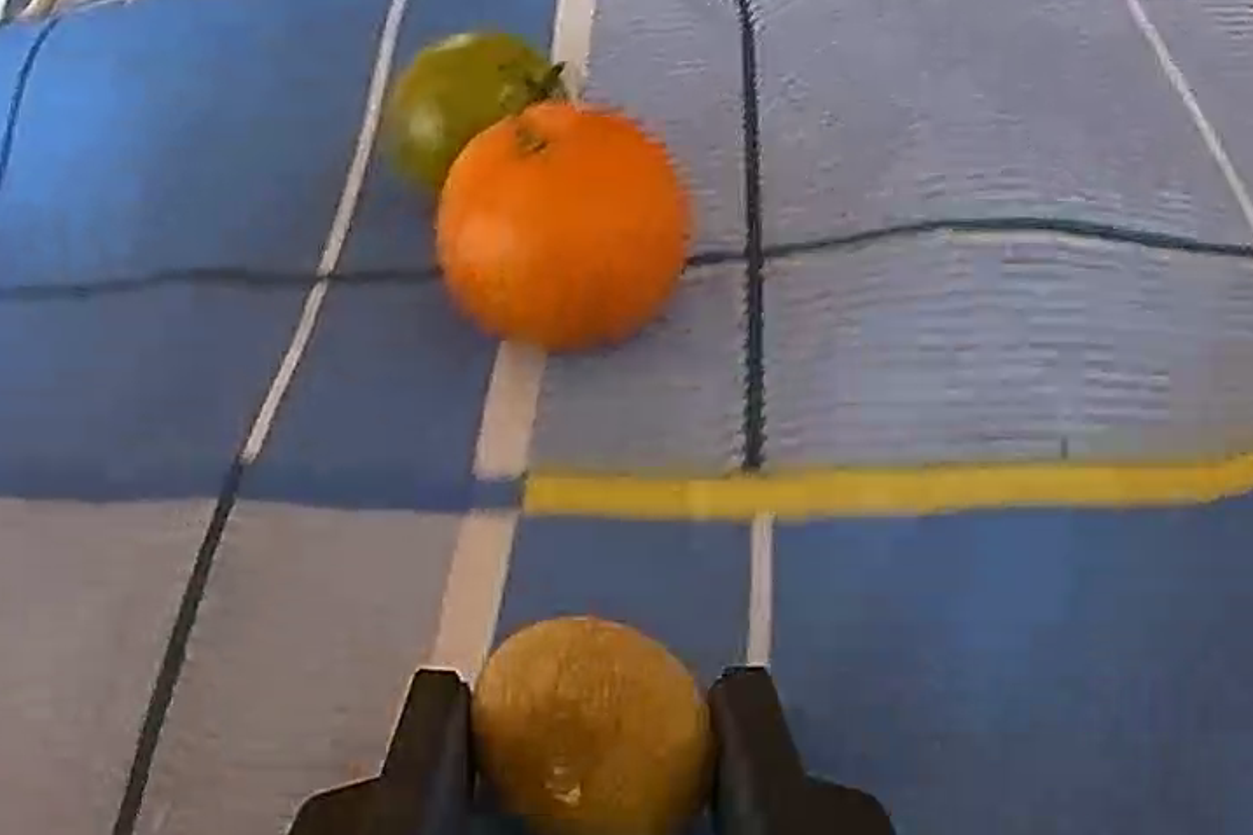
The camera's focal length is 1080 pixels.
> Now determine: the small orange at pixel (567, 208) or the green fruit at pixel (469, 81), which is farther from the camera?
the green fruit
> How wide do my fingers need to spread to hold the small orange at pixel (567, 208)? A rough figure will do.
38mm
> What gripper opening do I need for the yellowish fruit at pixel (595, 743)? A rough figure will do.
28mm
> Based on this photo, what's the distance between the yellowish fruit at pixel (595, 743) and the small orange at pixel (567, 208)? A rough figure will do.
78mm
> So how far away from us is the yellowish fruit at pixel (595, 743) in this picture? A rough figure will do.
108mm
